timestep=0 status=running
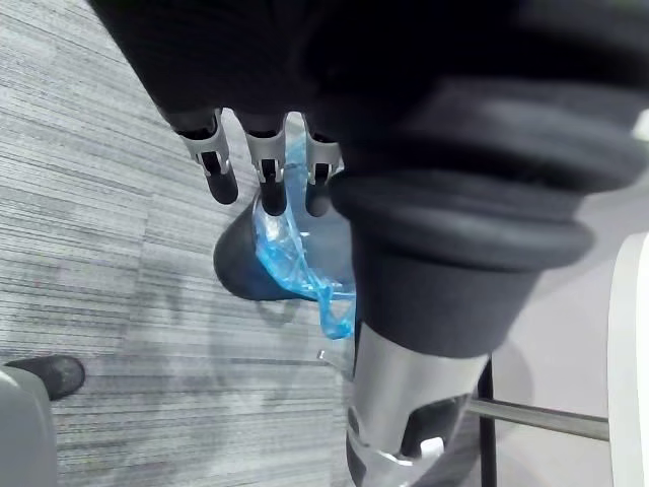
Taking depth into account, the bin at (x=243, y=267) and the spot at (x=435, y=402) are 48.2 cm apart.
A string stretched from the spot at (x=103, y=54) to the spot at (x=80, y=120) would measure 13.6 cm.
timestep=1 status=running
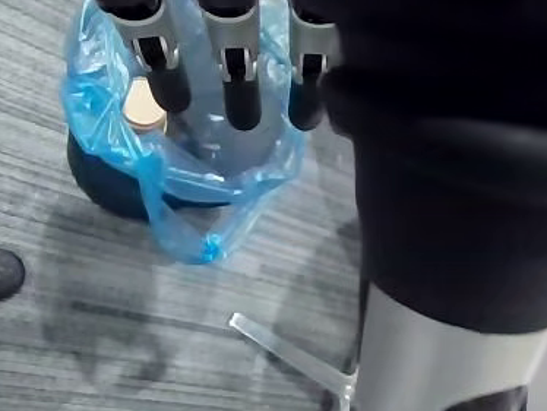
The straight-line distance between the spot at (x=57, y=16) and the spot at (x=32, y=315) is 36.3 cm.
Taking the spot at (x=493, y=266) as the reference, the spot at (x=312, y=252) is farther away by 66.7 cm.
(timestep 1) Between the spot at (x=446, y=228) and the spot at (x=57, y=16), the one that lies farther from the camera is the spot at (x=57, y=16).
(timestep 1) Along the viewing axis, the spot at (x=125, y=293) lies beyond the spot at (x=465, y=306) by 53.4 cm.
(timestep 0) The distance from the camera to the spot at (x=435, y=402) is 7.6 cm.
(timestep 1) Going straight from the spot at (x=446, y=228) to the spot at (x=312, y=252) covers 67.2 cm.
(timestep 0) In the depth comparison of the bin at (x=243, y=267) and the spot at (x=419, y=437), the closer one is the spot at (x=419, y=437).
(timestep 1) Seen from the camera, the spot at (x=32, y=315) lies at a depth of 55.5 cm.
